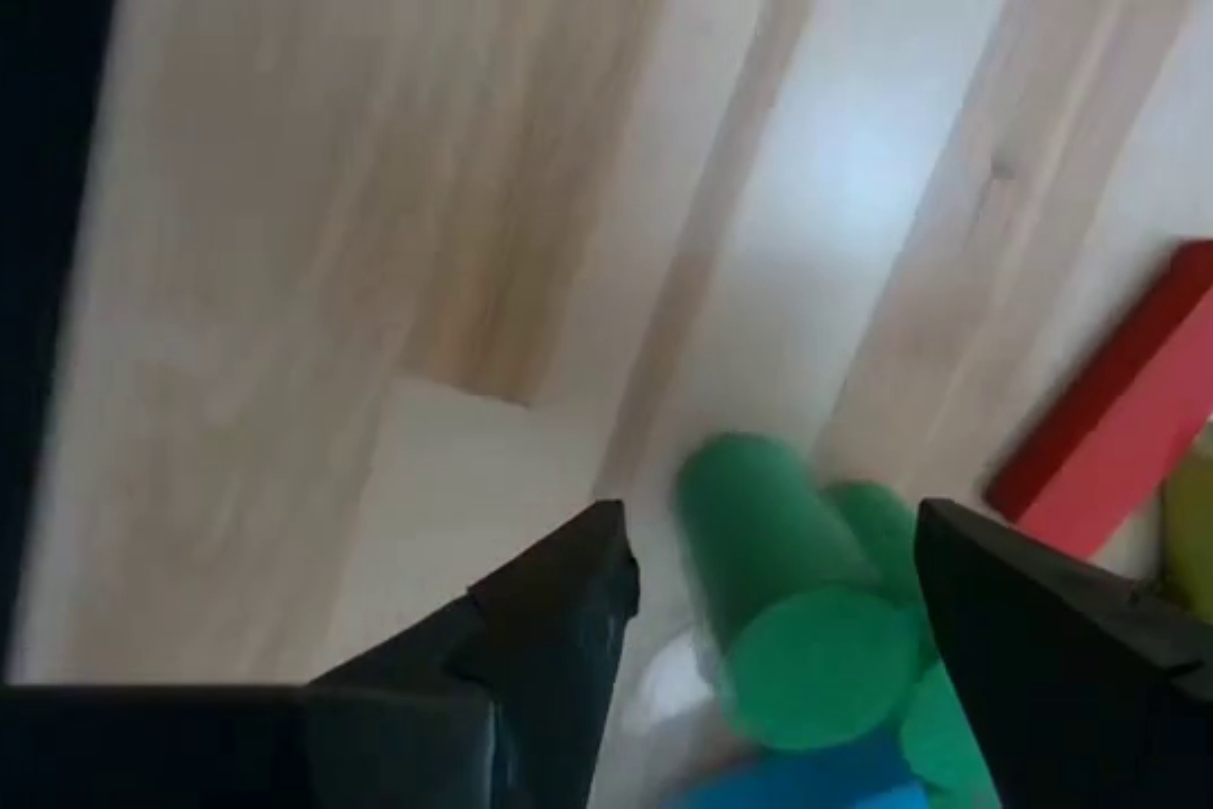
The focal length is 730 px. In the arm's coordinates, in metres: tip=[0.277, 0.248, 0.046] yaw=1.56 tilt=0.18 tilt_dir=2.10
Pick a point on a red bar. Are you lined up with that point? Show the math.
Red bar: at (1205, 324)
Where the gripper would land: (764, 492)
Error right in the image ≈ 0.098 m
Error up in the image ≈ 0.024 m
Image right, in the arm's axes = (cos(yaw), sin(yaw)) = (cos(1.56), sin(1.56)) = (0.011, 1.000)
Image up, in the arm's axes = (-sin(yaw), cos(yaw)) = (-1.000, 0.011)
Move = error right · image right + error up · image up = 0.098 · (0.011, 1.000) + 0.024 · (-1.000, 0.011) = (-0.023, 0.098) m
Goal = tip + move = (0.277, 0.248) + (-0.023, 0.098) = (0.254, 0.346) m
Length of the move = √((-0.023)² + 0.098²) = 0.101 m
Lined up (within 0.02 m)? 0.101 ≥ 0.02, so no
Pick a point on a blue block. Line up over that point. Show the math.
Blue block: at (850, 776)
Where the gripper would land: (764, 492)
Error right in the image ≈ 0.026 m
Error up in the image ≈ -0.078 m
Image right, in the arm's axes = (cos(yaw), sin(yaw)) = (cos(1.56), sin(1.56)) = (0.011, 1.000)
Image up, in the arm's axes = (-sin(yaw), cos(yaw)) = (-1.000, 0.011)
Move = error right · image right + error up · image up = 0.026 · (0.011, 1.000) + (-0.078) · (-1.000, 0.011) = (0.078, 0.025) m
Goal = tip + move = (0.277, 0.248) + (0.078, 0.025) = (0.355, 0.273) m
Length of the move = √(0.078² + 0.025²) = 0.082 m
Lined up before the move (within 0.02 m)? 0.082 ≥ 0.02, so no
